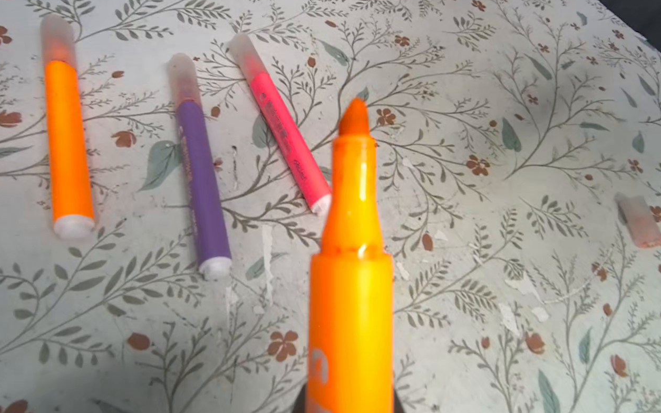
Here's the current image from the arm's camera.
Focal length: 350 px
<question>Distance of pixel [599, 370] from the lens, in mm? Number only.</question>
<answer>202</answer>
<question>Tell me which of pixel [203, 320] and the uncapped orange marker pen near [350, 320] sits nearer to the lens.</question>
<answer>uncapped orange marker pen near [350, 320]</answer>
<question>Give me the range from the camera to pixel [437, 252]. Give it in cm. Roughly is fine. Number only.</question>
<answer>21</answer>
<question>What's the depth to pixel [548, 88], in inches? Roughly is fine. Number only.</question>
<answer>13</answer>
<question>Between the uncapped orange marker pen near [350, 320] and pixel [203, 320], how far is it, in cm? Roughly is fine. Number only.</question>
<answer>13</answer>
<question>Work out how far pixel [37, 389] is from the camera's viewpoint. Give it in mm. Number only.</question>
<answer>145</answer>
